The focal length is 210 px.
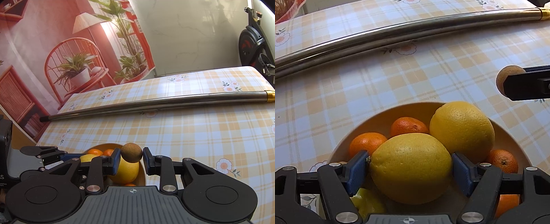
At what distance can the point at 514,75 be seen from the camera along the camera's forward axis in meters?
0.131

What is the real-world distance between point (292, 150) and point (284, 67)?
117 millimetres

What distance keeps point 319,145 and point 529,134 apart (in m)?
0.242

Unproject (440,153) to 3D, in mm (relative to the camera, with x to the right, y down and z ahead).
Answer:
(18, 27, 136)

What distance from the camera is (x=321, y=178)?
0.280 feet

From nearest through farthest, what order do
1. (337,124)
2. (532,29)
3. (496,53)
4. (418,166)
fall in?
(418,166) < (337,124) < (496,53) < (532,29)

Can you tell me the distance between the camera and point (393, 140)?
0.142 metres

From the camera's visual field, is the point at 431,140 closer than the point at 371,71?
Yes

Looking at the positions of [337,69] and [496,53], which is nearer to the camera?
[337,69]

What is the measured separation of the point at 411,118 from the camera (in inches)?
8.01

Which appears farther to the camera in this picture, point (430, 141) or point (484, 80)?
point (484, 80)

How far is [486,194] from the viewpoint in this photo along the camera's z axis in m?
0.075

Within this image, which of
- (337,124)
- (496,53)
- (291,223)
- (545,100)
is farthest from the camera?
(496,53)

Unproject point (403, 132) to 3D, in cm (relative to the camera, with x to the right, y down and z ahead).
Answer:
(-0.9, 1.9, 19.0)

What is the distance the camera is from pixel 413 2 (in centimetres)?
39.3

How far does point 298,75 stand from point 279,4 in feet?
2.616

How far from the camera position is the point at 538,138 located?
0.228m

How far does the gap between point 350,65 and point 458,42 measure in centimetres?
16.8

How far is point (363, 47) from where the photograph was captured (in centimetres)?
28.3

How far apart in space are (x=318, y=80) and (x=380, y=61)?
8.8 cm

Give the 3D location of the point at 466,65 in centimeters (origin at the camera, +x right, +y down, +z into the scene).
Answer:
(7.7, -6.4, 29.0)

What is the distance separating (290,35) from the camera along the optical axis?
1.050 feet

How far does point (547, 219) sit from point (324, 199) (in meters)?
0.080
